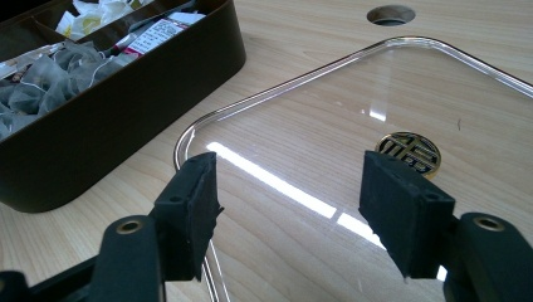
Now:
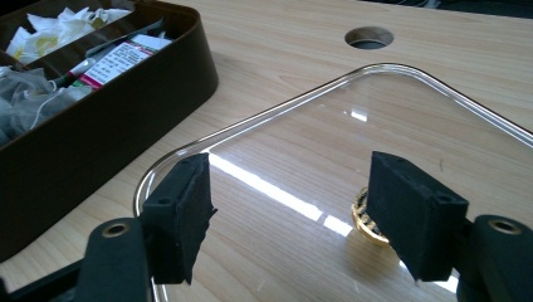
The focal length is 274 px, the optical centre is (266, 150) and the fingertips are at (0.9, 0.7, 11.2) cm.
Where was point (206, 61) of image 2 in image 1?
[236, 35]
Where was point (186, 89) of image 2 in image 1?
[218, 61]
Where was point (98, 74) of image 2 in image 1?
[140, 47]
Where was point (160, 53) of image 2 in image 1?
[196, 25]
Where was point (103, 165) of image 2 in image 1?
[145, 126]
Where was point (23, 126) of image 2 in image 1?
[79, 89]
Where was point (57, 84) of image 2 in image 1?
[105, 55]
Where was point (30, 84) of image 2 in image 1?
[84, 54]
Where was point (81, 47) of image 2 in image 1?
[119, 26]
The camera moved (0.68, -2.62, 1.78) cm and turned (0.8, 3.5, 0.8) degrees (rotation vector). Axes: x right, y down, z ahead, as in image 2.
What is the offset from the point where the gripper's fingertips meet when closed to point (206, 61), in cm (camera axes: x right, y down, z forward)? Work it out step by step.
Match in image 1: (236, 35)
Lens distortion: small
With the camera's turn undone = (236, 35) rotated by (-0.8, -3.5, -0.8) degrees = (218, 39)
Disparity in y = 39 - 61 = -22 px
Pixels from centre = 39 - 150 = -111 px
Depth = (focal length * move down - pixels from centre * move ahead) / disparity = (274 * (-2.62) - (-111) * 1.78) / (-22) = (-717.88 - (-197.58)) / (-22) = -520.3 / (-22) = 23.6 cm
Right of the camera ≈ -5.1 cm
Down from the camera ≈ -7.8 cm
Offset = (right, down, depth) - fingertips = (-5.1, -7.8, 23.6) - (0.9, 0.7, 11.2) = (-6.0, -8.5, 12.4) cm
Would the fingertips close on that exact spot? no
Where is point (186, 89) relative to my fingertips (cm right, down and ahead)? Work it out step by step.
Match in image 1: (218, 61)
Lens distortion: small
With the camera's turn undone = (218, 61) rotated by (-0.8, -3.5, -0.8) degrees = (200, 65)
Disparity in y = 65 - 89 = -24 px
Pixels from centre = 65 - 150 = -85 px
Depth = (focal length * move down - pixels from centre * move ahead) / disparity = (274 * (-2.62) - (-85) * 1.78) / (-24) = (-717.88 - (-151.3)) / (-24) = -566.58 / (-24) = 23.6 cm
Right of the camera = (x - centre x) * depth / focal length = (186 - 266) * 23.6 / 274 = -6.9 cm
Down from the camera = (y - centre y) * depth / focal length = (89 - 150) * 23.6 / 274 = -5.3 cm
Offset = (right, down, depth) - fingertips = (-6.9, -5.3, 23.6) - (0.9, 0.7, 11.2) = (-7.8, -6.0, 12.4) cm
Would the fingertips close on that exact spot? no
